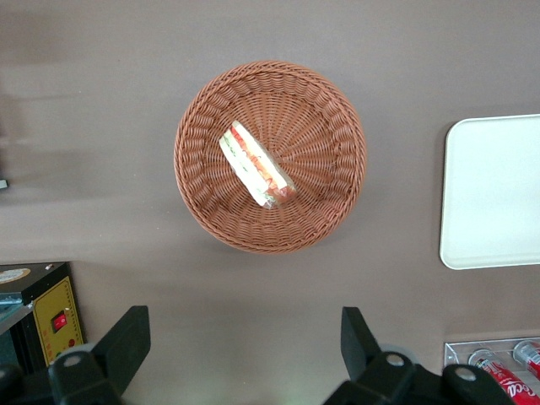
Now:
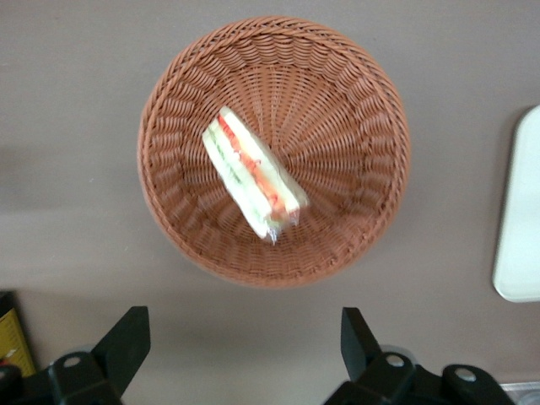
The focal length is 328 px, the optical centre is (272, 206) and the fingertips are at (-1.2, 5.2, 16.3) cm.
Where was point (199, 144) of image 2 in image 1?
[216, 148]
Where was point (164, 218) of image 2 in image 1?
[191, 200]
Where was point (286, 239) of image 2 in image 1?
[280, 220]
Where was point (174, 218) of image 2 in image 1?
[197, 201]
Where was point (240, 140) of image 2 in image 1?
[246, 143]
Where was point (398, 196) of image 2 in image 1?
[359, 184]
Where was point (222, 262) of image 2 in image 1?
[231, 236]
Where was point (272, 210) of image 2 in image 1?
[268, 188]
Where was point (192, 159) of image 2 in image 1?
[211, 159]
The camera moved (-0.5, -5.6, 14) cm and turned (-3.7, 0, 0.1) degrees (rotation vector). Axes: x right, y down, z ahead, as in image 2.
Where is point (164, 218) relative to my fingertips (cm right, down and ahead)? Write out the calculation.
Same point in image 1: (191, 200)
Lens distortion: small
With the camera's turn undone = (191, 200) rotated by (3.7, 0, -0.1) degrees = (191, 179)
Shift in y = 179 - 218 = -39 px
Pixels from centre = 179 - 206 = -27 px
Depth = (focal length * move down - pixels from centre * move ahead) / shift = (328 * (-5.6) - (-27) * 14) / (-39) = (-1836.8 - (-378)) / (-39) = -1458.8 / (-39) = 37.4 cm
Right of the camera = (x - centre x) * depth / focal length = (164 - 272) * 37.4 / 328 = -12.3 cm
Down from the camera = (y - centre y) * depth / focal length = (218 - 206) * 37.4 / 328 = 1.4 cm
From the fingertips = (right, down, depth) - fingertips = (-12.3, 1.4, 37.4) - (-1.2, 5.2, 16.3) = (-11.1, -3.8, 21.1) cm
Between the fingers? no
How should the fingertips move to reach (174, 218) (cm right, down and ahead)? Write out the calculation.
Same point in image 1: (197, 201)
Lens distortion: small
With the camera's turn undone = (197, 201) rotated by (3.7, 0, -0.1) degrees = (197, 180)
Shift in y = 180 - 218 = -38 px
Pixels from centre = 180 - 206 = -26 px
Depth = (focal length * move down - pixels from centre * move ahead) / shift = (328 * (-5.6) - (-26) * 14) / (-38) = (-1836.8 - (-364)) / (-38) = -1472.8 / (-38) = 38.8 cm
Right of the camera = (x - centre x) * depth / focal length = (174 - 272) * 38.8 / 328 = -11.6 cm
Down from the camera = (y - centre y) * depth / focal length = (218 - 206) * 38.8 / 328 = 1.4 cm
From the fingertips = (right, down, depth) - fingertips = (-11.6, 1.4, 38.8) - (-1.2, 5.2, 16.3) = (-10.4, -3.8, 22.5) cm
Between the fingers? no
